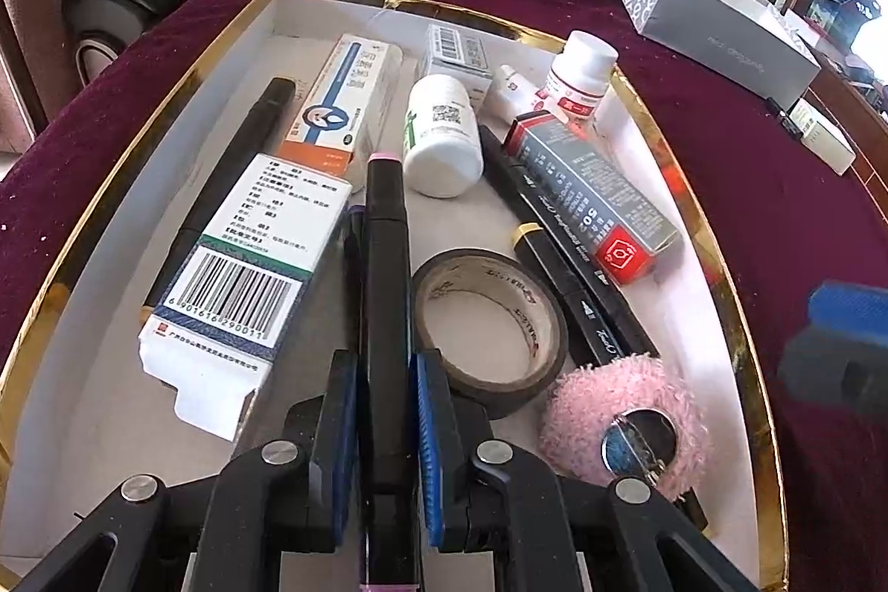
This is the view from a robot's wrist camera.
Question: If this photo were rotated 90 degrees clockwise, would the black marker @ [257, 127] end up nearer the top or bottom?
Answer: top

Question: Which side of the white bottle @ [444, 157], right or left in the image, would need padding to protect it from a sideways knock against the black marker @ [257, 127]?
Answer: left

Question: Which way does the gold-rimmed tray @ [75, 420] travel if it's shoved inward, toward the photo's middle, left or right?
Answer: right

